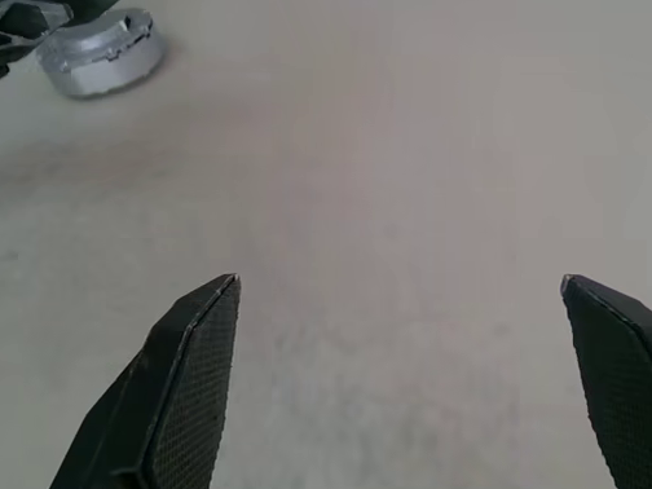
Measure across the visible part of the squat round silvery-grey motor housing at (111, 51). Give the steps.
True span: about 8.7 cm
Edge pixels: (46, 74), (158, 35)
Span in pixels = sqrt((158 - 46)^2 + (74 - 35)^2) = 119 px
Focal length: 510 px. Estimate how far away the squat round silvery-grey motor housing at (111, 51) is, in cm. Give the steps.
Depth = focal length * true span / span in pixels = 510 * 8.7 / 119 = 37.3 cm
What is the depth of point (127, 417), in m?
0.066
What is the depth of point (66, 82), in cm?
38.2
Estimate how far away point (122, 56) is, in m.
0.379
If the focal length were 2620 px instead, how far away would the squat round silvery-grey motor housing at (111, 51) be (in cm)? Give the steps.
Depth = focal length * true span / span in pixels = 2620 * 8.7 / 119 = 191.5 cm
